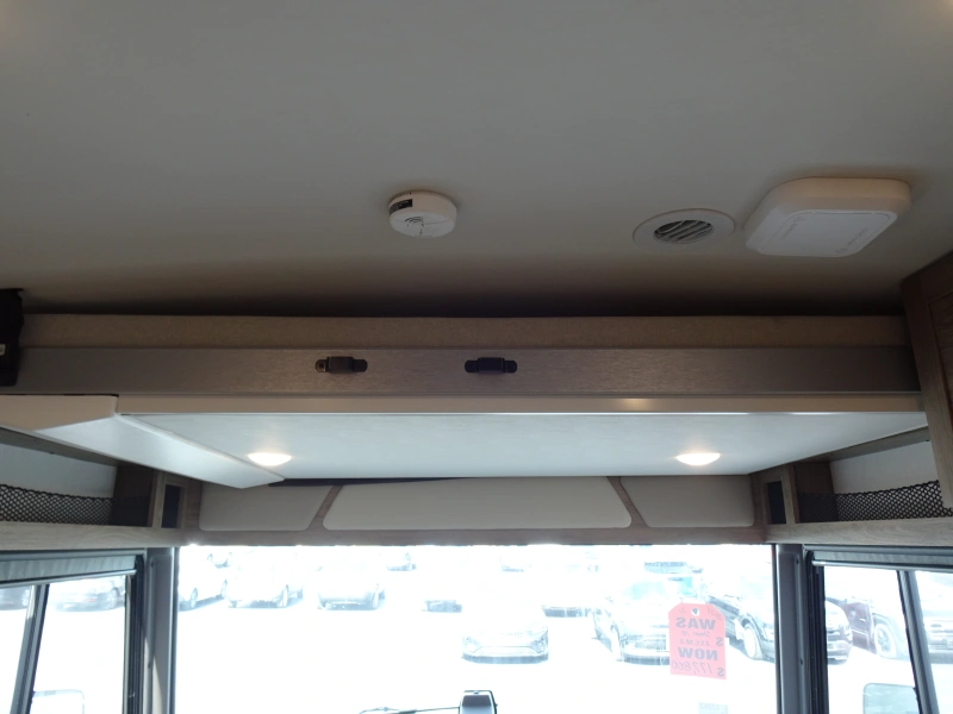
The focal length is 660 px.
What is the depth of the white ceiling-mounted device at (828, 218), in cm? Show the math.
Edge pixels: (750, 218), (898, 217)
True size ≈ 23.2 cm
Size in the image = √((898 - 750)² + (218 - 217)²) = 148 px
Distance from the camera = focal length · true size / size in the image = 660 · 23.2 / 148 = 103.5 cm
